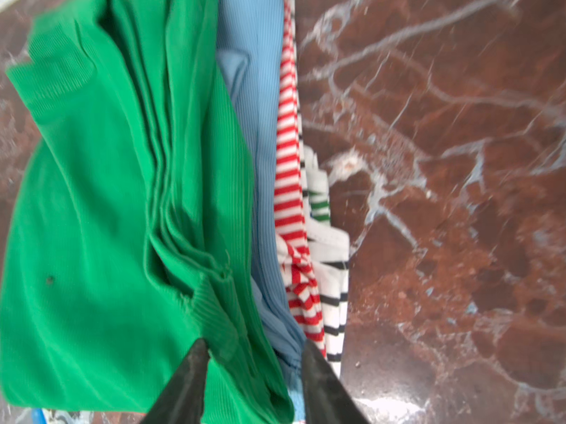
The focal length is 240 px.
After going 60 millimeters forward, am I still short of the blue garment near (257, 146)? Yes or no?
yes

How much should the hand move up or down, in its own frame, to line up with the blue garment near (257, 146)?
up 56 millimeters

